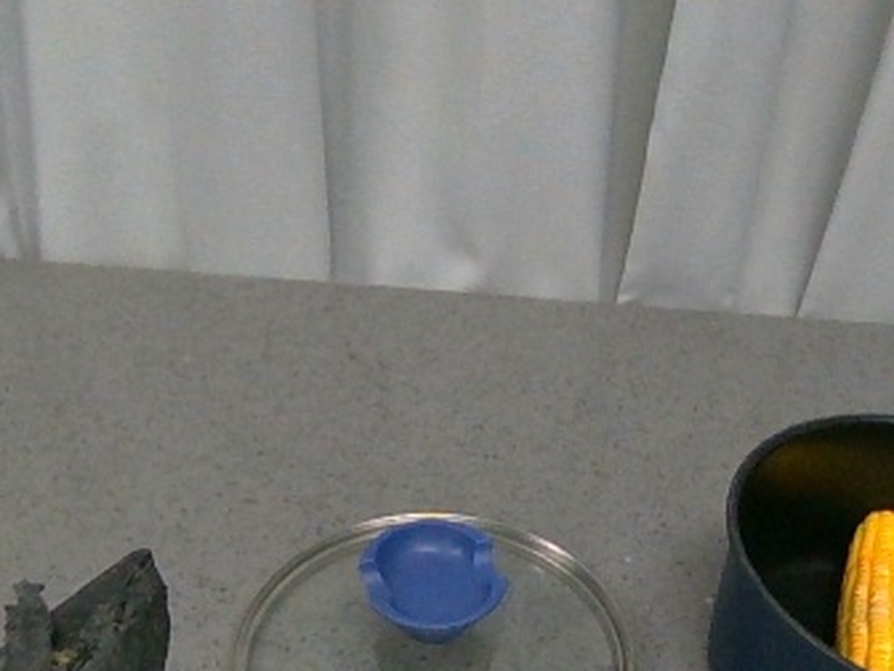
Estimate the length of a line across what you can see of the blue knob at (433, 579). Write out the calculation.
Physical span: about 5.2 cm
Opposite edges: (370, 603), (490, 558)
Span in pixels = sqrt((490 - 370)^2 + (603 - 558)^2) = 128 px
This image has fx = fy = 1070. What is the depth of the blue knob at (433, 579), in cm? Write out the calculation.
Depth = focal length * physical span / span in pixels = 1070 * 5.2 / 128 = 43.5 cm
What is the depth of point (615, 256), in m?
0.72
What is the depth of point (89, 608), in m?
0.09
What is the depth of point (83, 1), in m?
0.64
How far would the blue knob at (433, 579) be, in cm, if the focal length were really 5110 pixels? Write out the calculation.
Depth = focal length * physical span / span in pixels = 5110 * 5.2 / 128 = 207.6 cm
